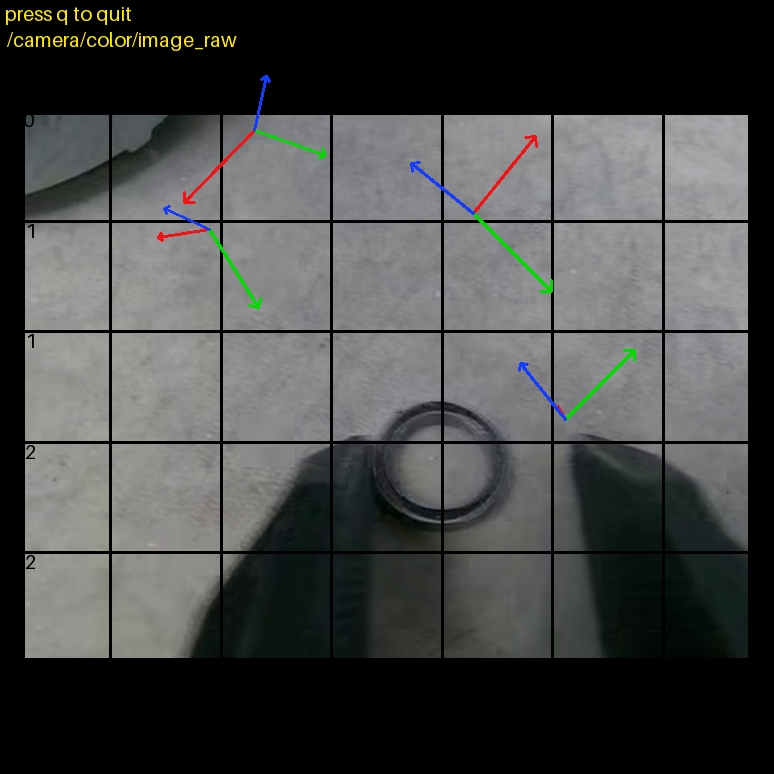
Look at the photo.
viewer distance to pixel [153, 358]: 114 mm
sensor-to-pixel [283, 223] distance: 126 mm
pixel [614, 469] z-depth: 82 mm
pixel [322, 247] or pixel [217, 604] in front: pixel [217, 604]
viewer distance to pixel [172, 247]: 123 mm
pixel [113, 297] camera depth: 119 mm
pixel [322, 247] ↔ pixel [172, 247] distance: 28 mm
